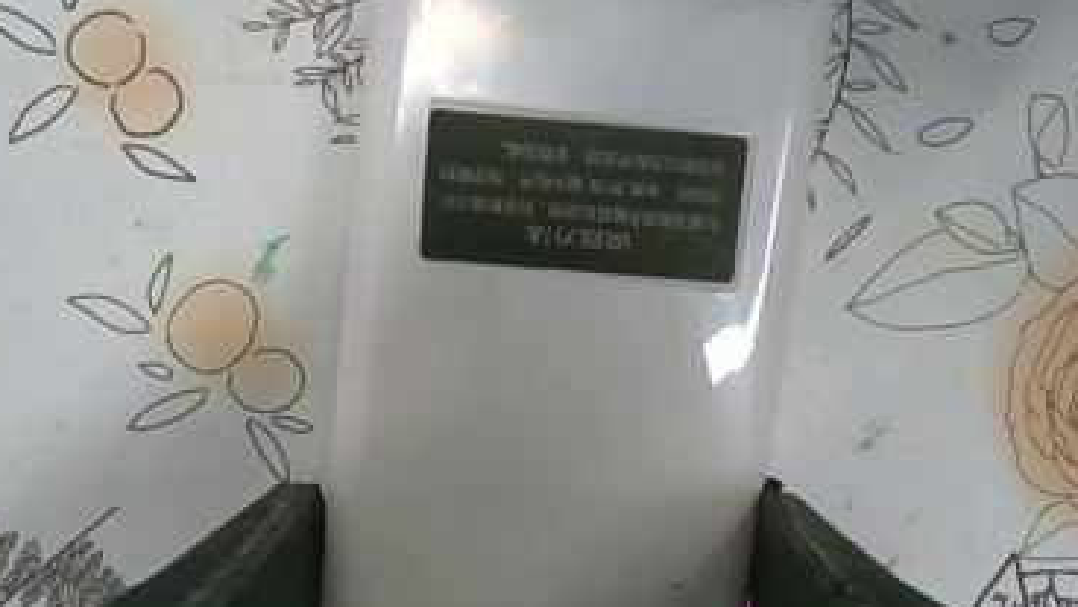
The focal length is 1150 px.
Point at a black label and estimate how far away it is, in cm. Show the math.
Position in the image: (593, 197)
Opposite edges: (426, 183), (739, 209)
Size in pixels = √((739 − 426)² + (209 − 183)²) = 314 px
True size ≈ 3.5 cm
Distance from the camera = focal length × true size / size in pixels = 1150 × 3.5 / 314 = 12.8 cm
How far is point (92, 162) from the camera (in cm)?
14.4
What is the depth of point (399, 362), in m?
0.132
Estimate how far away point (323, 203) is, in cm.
14.8
